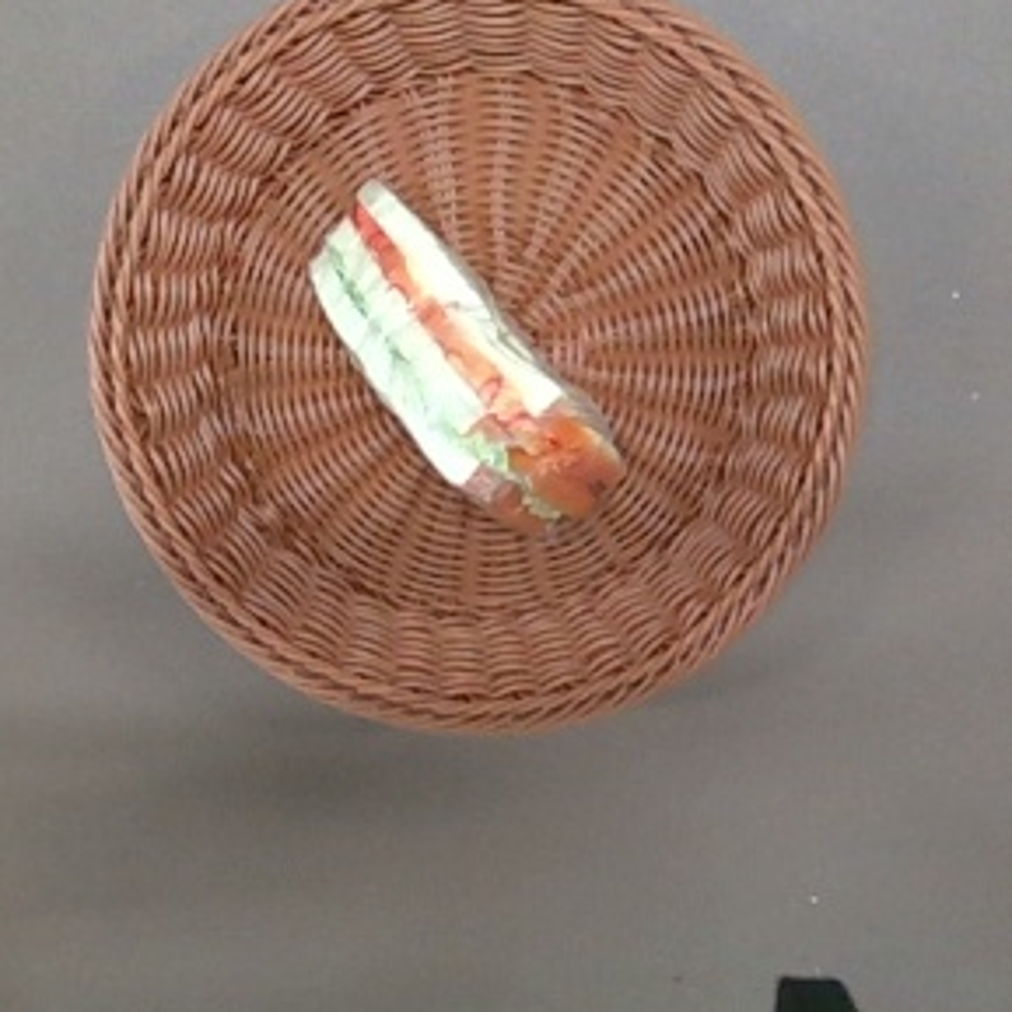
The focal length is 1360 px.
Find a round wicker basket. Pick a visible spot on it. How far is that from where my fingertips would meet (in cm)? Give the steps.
Where the fingertips would meet: at (385, 999), depth ≈ 16.3 cm
Round wicker basket: at (236, 513), depth ≈ 56.1 cm
Ahead = object depth − fingertip depth = 56.1 − 16.3 = 39.8 cm
Right of the fingertips ≈ -9.1 cm
Down from the fingertips ≈ -7.4 cm
Straight-line distance = √(ahead² + right² + down²) = √(39.8² + (-9.1)² + (-7.4)²) = 41.5 cm
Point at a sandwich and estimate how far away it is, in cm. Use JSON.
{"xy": [460, 351], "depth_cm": 45.9}
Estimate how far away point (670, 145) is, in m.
0.533
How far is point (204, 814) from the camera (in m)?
0.616
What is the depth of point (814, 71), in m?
0.537
